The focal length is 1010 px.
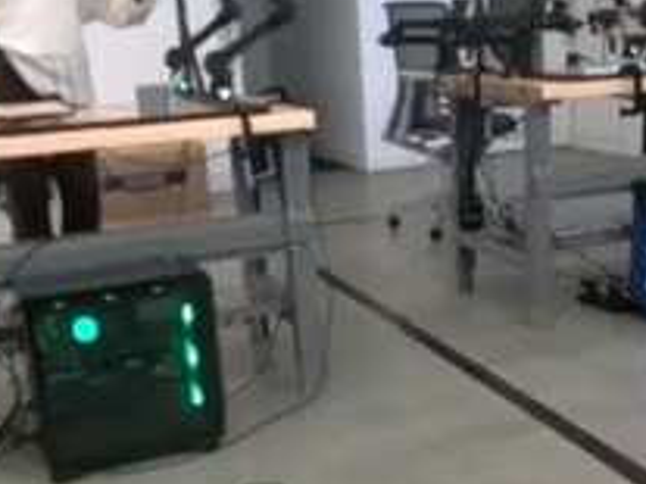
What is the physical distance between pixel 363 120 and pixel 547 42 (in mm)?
2546

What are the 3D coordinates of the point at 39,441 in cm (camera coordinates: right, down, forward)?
(-78.8, 56.3, 286.6)

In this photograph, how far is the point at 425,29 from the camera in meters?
3.635

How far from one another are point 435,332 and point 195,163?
104.2 cm

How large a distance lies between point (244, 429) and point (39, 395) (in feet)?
1.824

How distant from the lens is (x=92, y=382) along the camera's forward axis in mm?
2643

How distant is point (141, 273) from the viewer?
2644 millimetres

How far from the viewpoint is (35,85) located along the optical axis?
3.432 meters

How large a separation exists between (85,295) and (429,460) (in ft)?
3.147

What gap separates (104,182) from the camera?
3057mm

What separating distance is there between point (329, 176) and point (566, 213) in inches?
92.74

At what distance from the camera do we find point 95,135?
2418mm

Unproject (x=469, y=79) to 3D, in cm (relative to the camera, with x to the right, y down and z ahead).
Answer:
(50.8, -54.8, 349.6)

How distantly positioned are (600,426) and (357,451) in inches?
25.84

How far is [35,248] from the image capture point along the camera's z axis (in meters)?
2.632

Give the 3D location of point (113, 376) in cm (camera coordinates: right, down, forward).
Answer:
(-53.5, 35.2, 265.5)

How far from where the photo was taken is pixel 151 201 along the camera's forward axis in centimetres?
305.6

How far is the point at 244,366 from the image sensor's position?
10.769 ft
